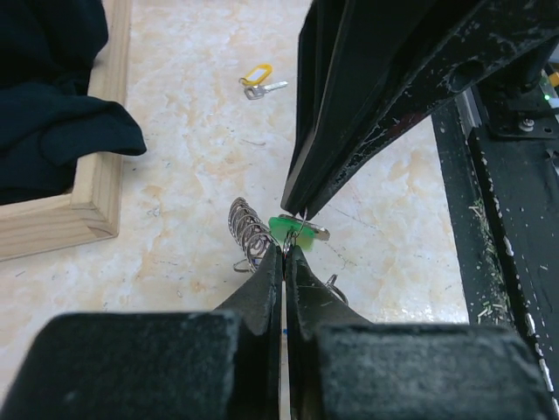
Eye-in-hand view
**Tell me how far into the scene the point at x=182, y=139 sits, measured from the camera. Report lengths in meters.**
0.37 m.

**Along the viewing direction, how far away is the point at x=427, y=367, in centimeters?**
3 cm.

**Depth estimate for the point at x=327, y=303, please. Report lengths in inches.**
3 in.

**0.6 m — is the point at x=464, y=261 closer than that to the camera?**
Yes.

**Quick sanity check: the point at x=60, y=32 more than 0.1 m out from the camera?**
Yes.

